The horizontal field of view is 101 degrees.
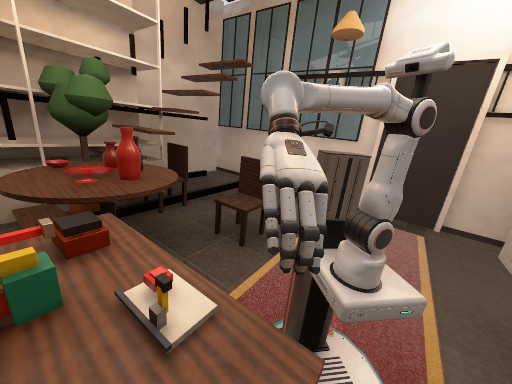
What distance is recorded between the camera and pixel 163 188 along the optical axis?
1741 millimetres

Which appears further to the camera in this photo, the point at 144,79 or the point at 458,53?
the point at 144,79

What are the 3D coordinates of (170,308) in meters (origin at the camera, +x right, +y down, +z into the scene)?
(-0.238, 0.324, 0.587)

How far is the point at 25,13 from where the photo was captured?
2615 millimetres

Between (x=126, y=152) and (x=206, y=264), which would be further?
(x=206, y=264)

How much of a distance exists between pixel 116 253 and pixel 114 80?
12.707ft

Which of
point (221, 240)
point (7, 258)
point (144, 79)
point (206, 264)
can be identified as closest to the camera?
point (7, 258)

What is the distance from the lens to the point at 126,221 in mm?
2721

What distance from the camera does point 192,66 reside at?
4.740 metres

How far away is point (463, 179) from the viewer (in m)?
3.224

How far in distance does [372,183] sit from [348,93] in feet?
1.008

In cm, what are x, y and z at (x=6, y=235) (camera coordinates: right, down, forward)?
(-80.6, 14.1, 68.2)

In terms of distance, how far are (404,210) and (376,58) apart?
2633 millimetres

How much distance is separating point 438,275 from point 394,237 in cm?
78.9

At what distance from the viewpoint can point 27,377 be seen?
1.395 ft

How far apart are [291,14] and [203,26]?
76.69 inches

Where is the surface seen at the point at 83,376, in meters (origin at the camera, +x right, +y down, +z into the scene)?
(-0.356, 0.381, 0.436)

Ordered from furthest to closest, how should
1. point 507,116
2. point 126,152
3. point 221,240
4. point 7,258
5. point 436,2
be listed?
point 436,2
point 507,116
point 221,240
point 126,152
point 7,258

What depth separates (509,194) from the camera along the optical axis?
297.8cm

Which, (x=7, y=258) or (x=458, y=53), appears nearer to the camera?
(x=7, y=258)

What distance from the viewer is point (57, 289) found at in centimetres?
56.5

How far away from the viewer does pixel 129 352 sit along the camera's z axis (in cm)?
48.9

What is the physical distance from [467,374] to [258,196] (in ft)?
7.085
